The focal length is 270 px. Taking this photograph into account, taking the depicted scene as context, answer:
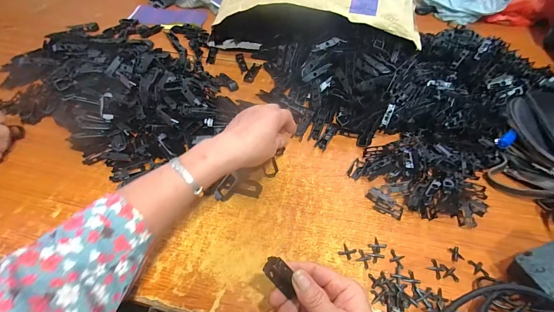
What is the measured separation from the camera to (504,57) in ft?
1.820

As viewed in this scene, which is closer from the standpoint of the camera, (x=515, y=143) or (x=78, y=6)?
(x=515, y=143)

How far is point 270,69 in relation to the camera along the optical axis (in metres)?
0.615

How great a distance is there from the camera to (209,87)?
0.559 meters

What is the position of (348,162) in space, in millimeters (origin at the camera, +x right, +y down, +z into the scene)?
(120, 10, 451)

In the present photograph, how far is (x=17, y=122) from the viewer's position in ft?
1.558

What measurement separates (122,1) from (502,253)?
1.122 meters

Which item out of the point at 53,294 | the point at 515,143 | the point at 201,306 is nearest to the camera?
the point at 53,294

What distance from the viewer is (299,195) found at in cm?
40.6

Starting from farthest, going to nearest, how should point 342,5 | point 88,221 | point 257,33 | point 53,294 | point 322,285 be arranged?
1. point 257,33
2. point 342,5
3. point 322,285
4. point 88,221
5. point 53,294

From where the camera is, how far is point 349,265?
34.1cm

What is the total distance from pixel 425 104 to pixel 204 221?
1.372 feet

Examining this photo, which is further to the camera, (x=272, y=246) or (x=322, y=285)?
(x=272, y=246)

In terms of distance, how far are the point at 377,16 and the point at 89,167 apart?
571mm

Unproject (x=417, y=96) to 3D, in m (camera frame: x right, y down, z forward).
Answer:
(0.252, -0.106, 0.485)

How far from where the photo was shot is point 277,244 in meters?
0.356

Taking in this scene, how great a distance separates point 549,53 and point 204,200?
92.5 cm

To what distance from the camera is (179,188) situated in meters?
0.281

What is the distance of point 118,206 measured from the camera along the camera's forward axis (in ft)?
0.827

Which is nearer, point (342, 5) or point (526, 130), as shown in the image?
point (526, 130)

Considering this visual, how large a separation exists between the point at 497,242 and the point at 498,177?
117mm

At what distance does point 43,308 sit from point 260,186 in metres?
0.268

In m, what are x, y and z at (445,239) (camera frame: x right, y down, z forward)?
(0.230, 0.114, 0.369)
